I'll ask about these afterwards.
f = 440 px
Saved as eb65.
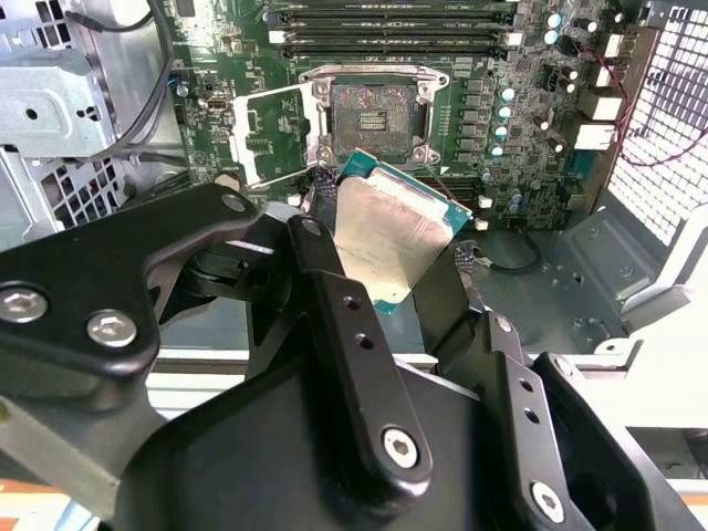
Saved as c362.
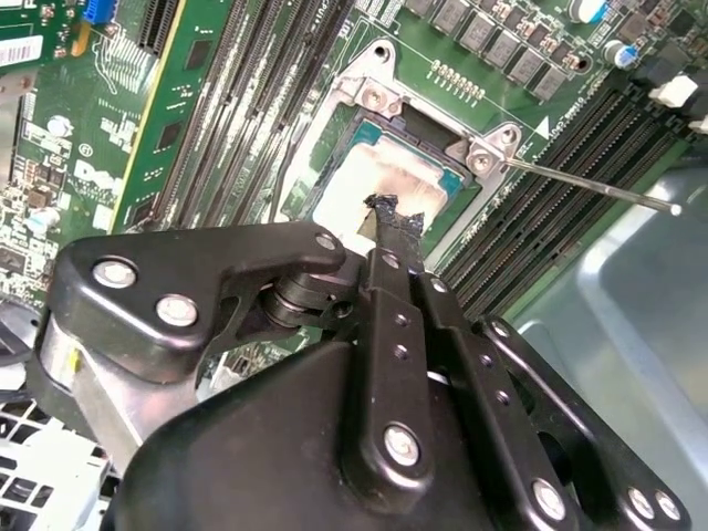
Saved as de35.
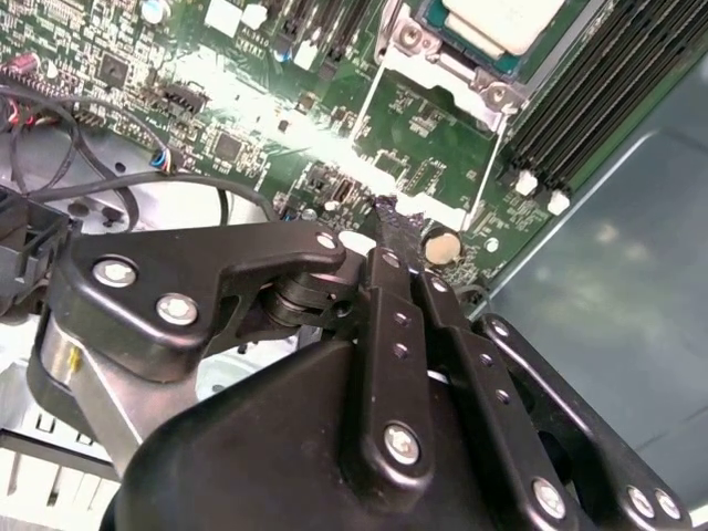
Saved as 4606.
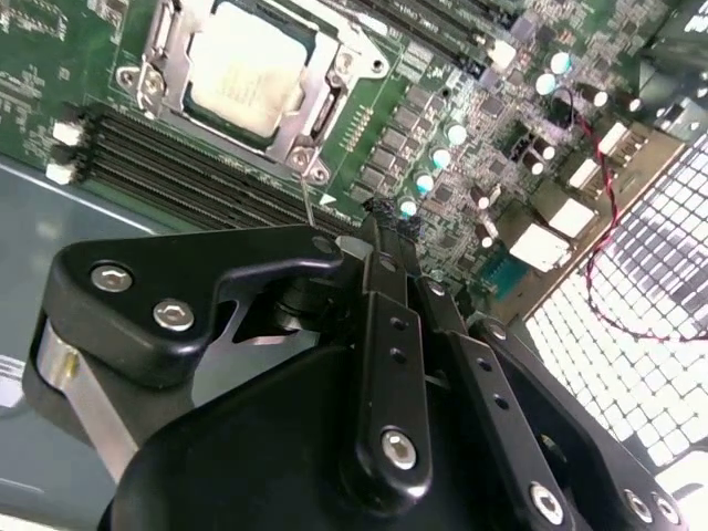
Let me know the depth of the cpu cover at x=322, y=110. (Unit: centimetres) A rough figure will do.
19
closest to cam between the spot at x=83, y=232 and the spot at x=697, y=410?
spot at x=697, y=410
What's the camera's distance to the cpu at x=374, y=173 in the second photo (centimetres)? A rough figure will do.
17
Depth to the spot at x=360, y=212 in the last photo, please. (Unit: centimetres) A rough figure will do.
22
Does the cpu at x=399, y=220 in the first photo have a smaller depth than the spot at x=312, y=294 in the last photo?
No.
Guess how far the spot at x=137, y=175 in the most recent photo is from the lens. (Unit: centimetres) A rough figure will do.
21
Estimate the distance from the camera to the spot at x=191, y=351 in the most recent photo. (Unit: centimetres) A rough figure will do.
7
